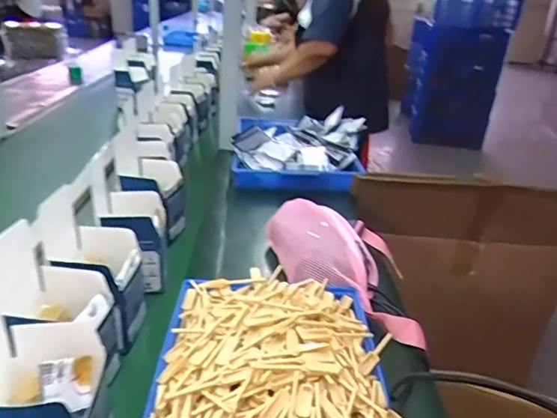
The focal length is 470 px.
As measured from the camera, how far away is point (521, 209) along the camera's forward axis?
3.355 feet

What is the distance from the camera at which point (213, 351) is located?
498 millimetres

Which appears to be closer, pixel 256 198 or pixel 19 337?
pixel 19 337

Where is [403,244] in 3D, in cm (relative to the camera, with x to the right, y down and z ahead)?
(28.0, 7.9, 105.8)

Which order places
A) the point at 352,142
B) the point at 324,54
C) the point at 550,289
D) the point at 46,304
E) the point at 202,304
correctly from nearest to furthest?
1. the point at 46,304
2. the point at 202,304
3. the point at 352,142
4. the point at 550,289
5. the point at 324,54

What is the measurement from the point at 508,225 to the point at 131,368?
87.6cm

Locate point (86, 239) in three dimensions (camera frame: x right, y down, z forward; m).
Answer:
(-0.241, 0.038, 0.594)

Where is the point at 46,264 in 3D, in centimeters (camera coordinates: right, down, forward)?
(-25.1, 6.0, 51.1)

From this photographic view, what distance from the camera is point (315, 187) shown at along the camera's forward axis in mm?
1007

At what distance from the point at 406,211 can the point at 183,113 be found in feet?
1.918

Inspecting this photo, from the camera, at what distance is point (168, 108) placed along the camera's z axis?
1.157m

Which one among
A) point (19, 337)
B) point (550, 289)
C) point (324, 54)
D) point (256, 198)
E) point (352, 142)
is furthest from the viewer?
point (324, 54)

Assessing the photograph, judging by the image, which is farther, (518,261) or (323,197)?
(518,261)

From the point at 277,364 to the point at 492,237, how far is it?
83.2cm

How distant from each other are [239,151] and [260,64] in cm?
106.2

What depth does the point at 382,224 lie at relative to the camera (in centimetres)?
110.7

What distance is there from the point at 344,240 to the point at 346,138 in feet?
1.625

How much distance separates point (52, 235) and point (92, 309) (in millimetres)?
154

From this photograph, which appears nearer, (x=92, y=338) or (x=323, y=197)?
(x=92, y=338)

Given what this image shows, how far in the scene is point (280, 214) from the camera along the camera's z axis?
2.691 feet

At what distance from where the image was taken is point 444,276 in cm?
111.3

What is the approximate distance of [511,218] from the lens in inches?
41.63

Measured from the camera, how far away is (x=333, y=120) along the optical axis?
1247mm
